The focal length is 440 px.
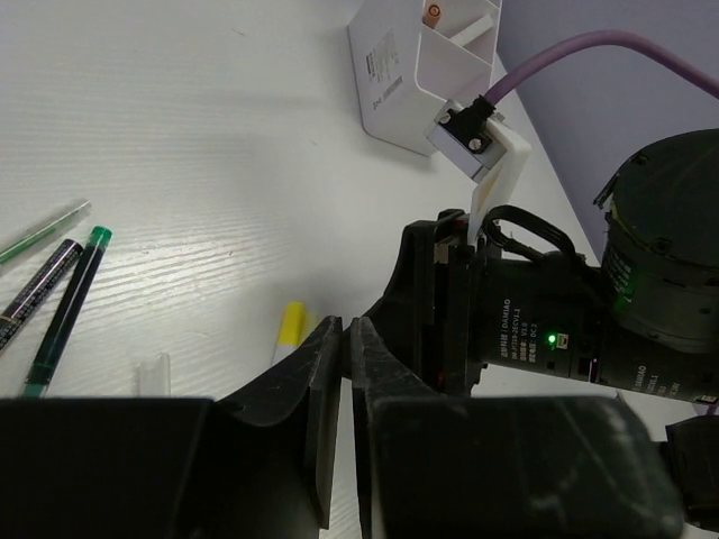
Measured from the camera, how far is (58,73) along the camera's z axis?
25.6 cm

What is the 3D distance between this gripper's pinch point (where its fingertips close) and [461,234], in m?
0.09

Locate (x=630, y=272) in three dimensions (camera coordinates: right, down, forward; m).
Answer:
(0.094, -0.001, 0.153)

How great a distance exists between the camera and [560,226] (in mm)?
599

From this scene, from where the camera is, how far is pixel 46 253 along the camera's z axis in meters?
0.22

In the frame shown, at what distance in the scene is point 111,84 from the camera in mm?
274

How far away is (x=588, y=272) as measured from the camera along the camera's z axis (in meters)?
0.20

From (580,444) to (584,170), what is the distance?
29.11 inches

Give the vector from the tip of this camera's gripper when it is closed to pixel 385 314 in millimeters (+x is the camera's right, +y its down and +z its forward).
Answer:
(18, 5, 86)

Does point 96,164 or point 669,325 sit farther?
point 96,164

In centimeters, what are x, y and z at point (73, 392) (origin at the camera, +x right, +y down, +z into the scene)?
(-13.8, 5.6, 20.8)

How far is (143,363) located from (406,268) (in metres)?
0.15

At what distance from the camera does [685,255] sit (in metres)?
0.13

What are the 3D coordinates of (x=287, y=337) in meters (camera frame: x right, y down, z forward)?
(-0.049, 0.040, 0.282)

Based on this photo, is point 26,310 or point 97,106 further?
point 97,106

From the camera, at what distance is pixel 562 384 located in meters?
0.47

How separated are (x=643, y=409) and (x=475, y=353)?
463mm

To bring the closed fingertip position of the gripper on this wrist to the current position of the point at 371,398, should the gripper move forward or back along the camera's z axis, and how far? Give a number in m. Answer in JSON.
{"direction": "back", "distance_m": 0.071}

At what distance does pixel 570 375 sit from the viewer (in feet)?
0.68

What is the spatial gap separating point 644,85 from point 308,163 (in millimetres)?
524

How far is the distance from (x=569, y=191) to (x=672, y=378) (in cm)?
57.5

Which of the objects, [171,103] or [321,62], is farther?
[321,62]

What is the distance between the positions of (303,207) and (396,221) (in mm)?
95

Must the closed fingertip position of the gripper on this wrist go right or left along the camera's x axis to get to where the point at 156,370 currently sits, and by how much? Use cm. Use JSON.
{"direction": "left", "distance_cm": 10.4}

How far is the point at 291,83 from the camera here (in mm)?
373

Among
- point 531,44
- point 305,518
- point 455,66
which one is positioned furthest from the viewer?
point 531,44

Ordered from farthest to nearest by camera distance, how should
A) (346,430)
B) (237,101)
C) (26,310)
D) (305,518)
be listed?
(237,101) → (346,430) → (26,310) → (305,518)
